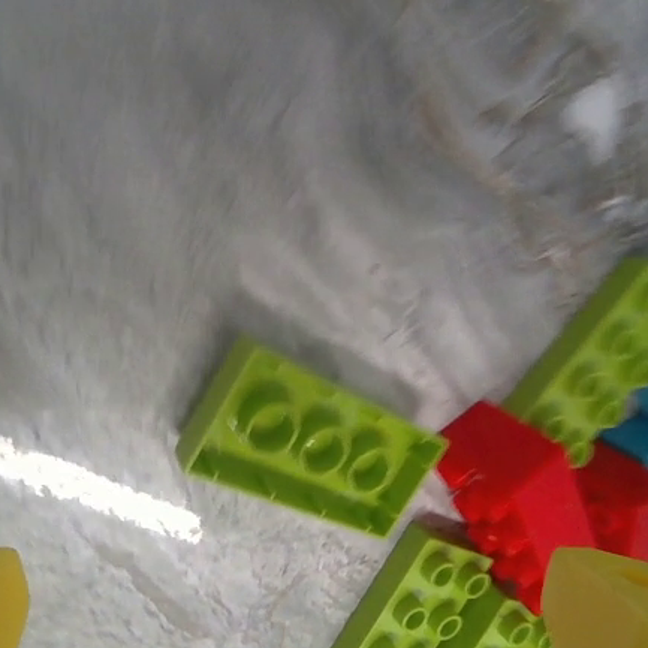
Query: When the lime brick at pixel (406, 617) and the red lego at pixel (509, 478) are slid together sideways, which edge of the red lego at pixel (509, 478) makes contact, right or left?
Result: left
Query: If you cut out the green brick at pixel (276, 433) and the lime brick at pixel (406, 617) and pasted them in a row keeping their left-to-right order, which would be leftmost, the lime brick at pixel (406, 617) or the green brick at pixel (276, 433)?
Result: the green brick
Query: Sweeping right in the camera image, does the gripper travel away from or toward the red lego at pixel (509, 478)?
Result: toward
